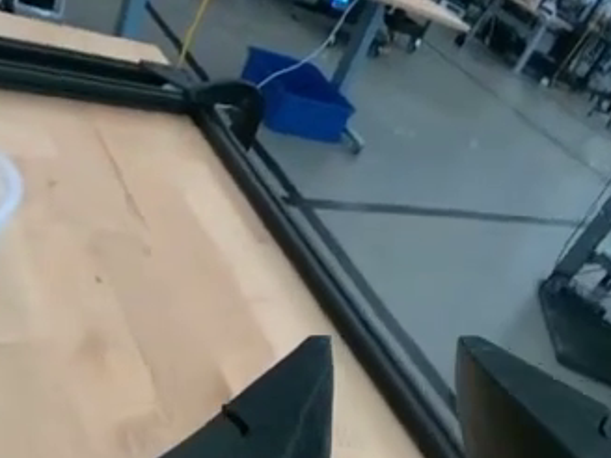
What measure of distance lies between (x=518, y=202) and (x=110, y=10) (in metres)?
2.398

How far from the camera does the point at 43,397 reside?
0.323 m

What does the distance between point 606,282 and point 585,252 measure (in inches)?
13.11

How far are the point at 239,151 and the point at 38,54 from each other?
21.4 centimetres

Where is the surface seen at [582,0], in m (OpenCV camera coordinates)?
(2.267, -1.865, 4.893)

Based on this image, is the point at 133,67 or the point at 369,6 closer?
the point at 133,67

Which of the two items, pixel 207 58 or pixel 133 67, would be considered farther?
pixel 207 58

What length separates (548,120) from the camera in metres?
4.984

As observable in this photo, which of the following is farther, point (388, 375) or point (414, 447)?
point (388, 375)

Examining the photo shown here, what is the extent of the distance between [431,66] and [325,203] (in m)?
3.169

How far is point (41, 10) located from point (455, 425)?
212.1cm

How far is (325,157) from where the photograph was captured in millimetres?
2840

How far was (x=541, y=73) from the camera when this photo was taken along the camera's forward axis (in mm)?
5260

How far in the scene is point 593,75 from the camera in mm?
4913

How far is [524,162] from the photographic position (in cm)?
413.0

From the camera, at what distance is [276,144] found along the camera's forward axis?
2.724 m

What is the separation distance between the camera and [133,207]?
1.624 feet

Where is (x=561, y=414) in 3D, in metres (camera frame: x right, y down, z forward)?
(0.031, 0.023, 0.071)

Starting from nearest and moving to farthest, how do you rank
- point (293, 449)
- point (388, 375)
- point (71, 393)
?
point (293, 449) < point (71, 393) < point (388, 375)

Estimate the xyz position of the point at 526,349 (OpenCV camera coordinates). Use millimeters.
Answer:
(838, 456, 2226)

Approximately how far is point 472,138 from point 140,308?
12.938ft

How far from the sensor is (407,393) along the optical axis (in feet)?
1.385

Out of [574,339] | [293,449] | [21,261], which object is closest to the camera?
[293,449]
